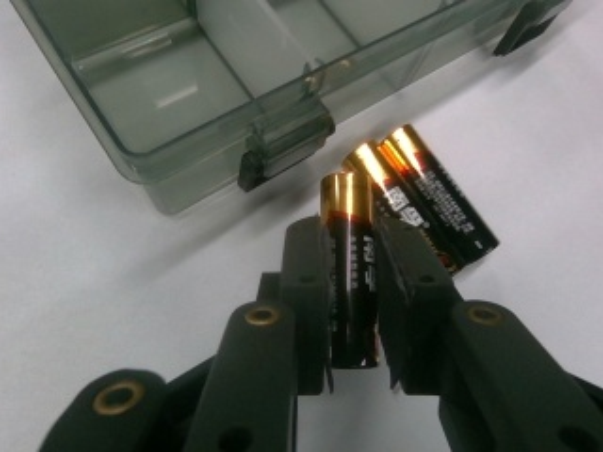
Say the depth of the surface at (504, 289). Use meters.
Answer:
0.136 metres
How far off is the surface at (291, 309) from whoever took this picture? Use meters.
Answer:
0.072 metres
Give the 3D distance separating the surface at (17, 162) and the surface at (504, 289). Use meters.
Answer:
0.159 metres
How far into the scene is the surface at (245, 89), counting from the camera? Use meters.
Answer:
0.142 metres
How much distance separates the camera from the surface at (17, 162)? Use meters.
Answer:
0.124 metres
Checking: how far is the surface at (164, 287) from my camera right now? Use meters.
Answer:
0.119 metres
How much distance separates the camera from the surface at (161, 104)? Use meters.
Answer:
0.136 metres
